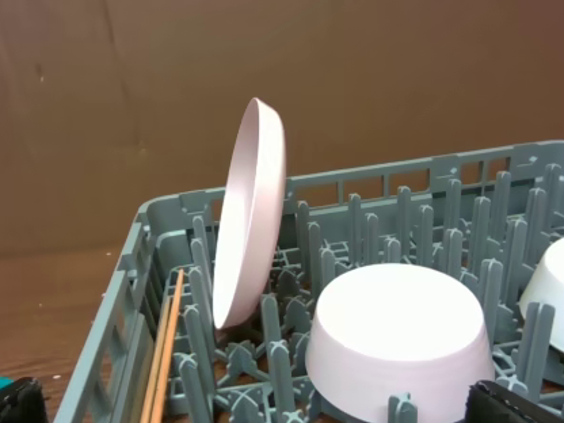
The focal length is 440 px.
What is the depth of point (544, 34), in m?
0.541
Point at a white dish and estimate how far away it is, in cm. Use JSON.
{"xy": [397, 343], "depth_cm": 24.4}
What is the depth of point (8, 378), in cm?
39.9
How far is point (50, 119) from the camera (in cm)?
56.8
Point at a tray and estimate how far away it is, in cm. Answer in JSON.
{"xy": [545, 191], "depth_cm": 46.2}
